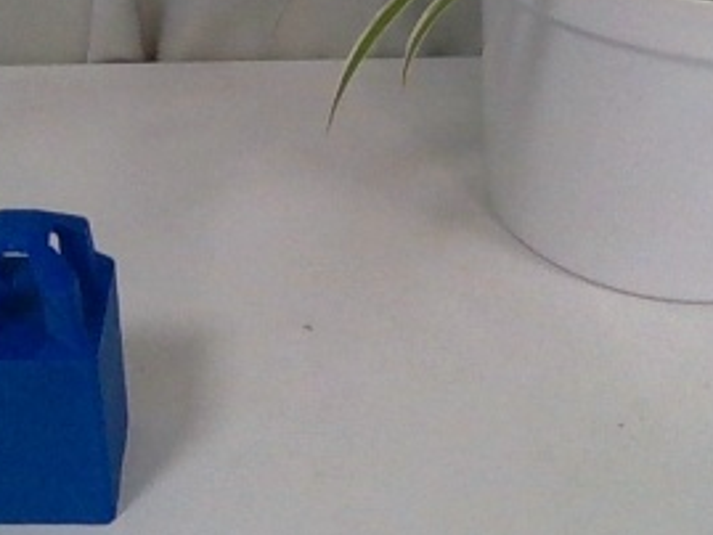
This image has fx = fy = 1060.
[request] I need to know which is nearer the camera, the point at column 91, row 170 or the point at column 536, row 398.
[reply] point at column 536, row 398
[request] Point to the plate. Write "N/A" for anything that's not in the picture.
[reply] N/A
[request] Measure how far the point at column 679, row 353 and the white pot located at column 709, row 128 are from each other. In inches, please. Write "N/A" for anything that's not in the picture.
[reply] 3.5
